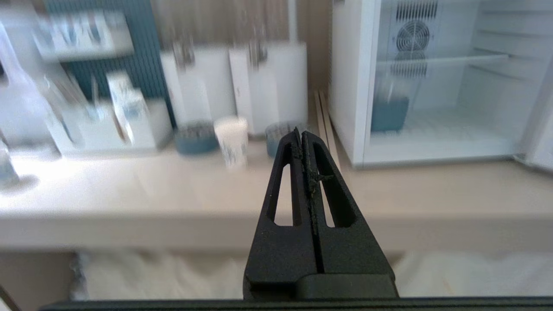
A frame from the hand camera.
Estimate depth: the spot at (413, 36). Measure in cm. Roughly 68.2 cm
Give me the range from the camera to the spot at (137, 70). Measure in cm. Roughly 80.9 cm
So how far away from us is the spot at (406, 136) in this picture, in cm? Roughly 62.6 cm
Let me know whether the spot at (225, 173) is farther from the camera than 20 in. Yep
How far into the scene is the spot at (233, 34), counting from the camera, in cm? Roughly 70.8 cm
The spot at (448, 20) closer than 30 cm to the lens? Nope
